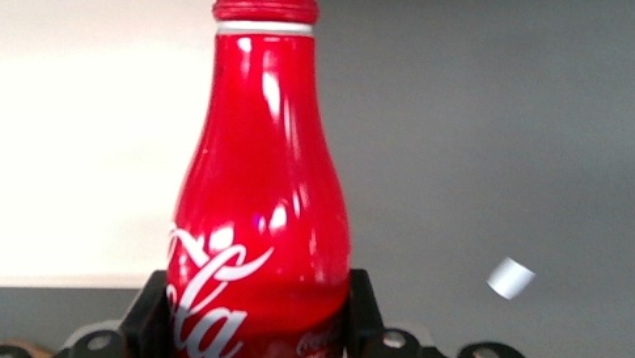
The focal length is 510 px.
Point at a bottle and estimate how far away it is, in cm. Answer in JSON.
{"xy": [259, 226], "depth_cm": 11.5}
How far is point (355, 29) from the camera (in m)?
0.385
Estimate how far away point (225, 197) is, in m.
0.117
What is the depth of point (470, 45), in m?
0.374
